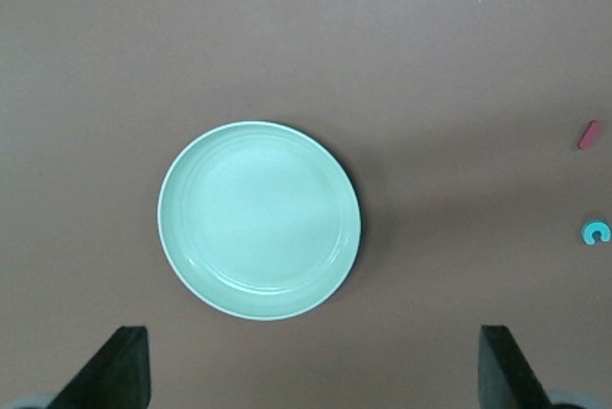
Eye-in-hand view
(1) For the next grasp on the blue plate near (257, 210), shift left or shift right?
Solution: left
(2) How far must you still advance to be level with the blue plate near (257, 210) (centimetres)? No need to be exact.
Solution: 39
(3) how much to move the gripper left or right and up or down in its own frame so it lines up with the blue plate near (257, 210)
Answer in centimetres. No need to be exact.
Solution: left: 8, down: 5
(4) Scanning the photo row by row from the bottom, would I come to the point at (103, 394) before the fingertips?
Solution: yes
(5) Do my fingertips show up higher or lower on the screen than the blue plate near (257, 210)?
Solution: lower
